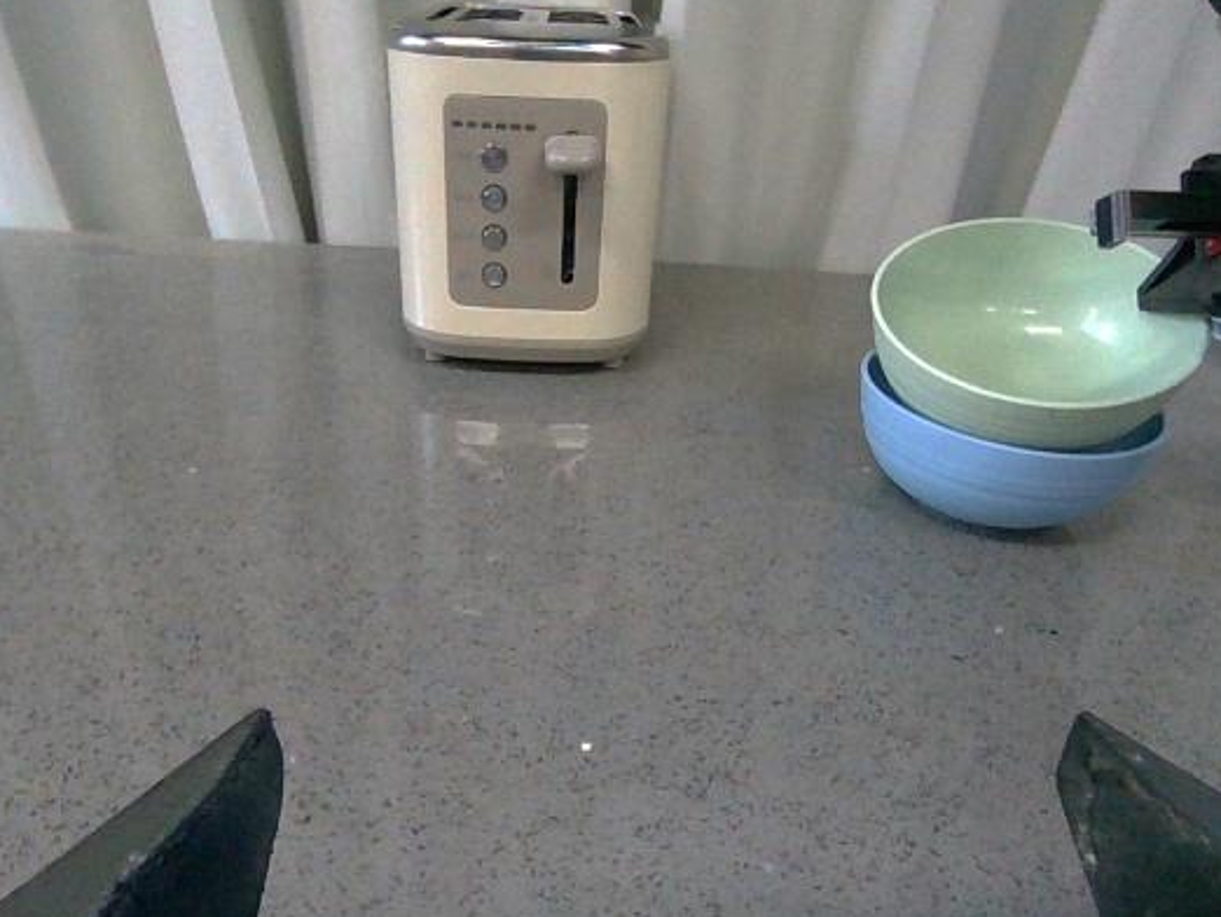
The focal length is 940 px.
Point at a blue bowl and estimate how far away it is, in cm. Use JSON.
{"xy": [997, 471], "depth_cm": 37.5}
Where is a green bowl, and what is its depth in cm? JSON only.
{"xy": [1009, 326], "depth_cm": 44.8}
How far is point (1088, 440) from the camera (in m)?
0.369
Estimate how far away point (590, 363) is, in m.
0.586
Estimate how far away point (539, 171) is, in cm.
48.5
